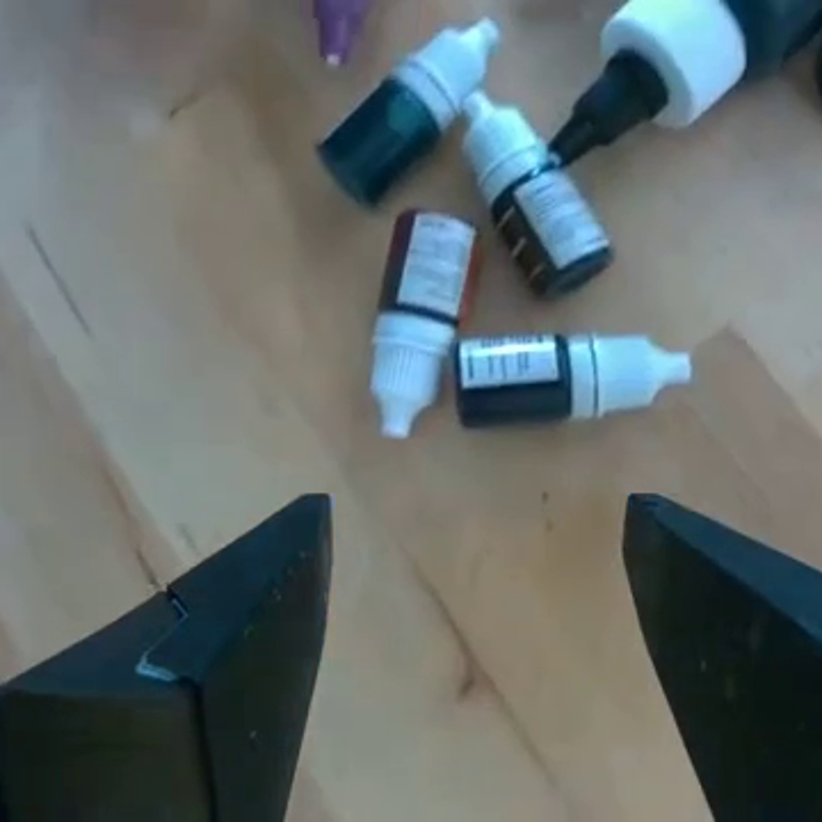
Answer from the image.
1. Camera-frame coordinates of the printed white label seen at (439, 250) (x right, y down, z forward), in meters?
(0.003, -0.033, 0.155)
